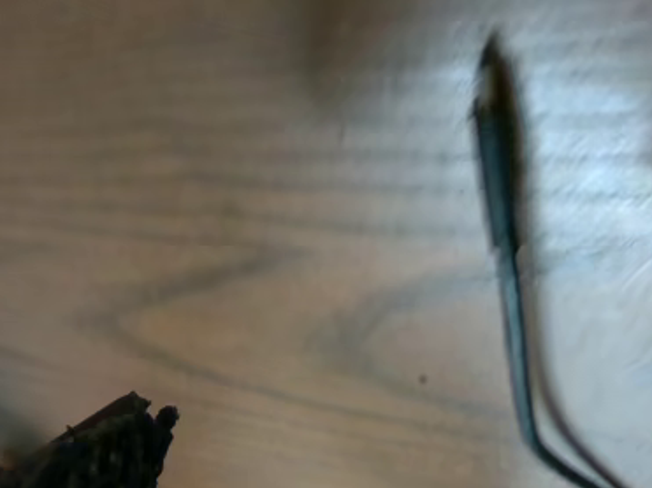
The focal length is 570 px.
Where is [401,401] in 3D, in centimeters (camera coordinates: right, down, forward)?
(2.5, 5.0, 18.3)

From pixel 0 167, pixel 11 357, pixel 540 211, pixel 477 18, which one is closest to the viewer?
pixel 477 18

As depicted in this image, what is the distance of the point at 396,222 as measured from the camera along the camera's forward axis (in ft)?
0.440

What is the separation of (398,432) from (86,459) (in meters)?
0.135

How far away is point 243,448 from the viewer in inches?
9.88

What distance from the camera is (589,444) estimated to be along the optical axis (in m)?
0.163

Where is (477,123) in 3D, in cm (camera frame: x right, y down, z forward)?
(3.0, -2.4, 10.9)

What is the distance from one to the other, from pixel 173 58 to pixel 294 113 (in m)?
0.029

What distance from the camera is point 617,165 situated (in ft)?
0.338

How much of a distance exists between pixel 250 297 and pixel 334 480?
10.7 cm

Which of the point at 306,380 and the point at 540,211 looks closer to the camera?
the point at 540,211

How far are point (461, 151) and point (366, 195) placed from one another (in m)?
0.027

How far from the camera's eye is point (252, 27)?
0.376ft

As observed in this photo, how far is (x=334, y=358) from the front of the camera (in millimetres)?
181

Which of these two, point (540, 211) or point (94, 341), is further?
point (94, 341)

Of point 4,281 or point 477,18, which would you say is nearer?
point 477,18

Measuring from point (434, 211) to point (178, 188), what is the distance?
0.228 ft

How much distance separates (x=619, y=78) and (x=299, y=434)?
0.177 m

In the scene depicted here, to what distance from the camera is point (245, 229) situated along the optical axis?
156mm

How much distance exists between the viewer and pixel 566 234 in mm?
118

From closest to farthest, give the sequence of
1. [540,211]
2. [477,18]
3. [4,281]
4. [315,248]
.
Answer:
[477,18] → [540,211] → [315,248] → [4,281]

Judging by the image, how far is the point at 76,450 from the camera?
0.079 metres

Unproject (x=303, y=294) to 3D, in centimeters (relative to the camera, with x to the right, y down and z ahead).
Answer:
(-0.6, 1.4, 16.5)
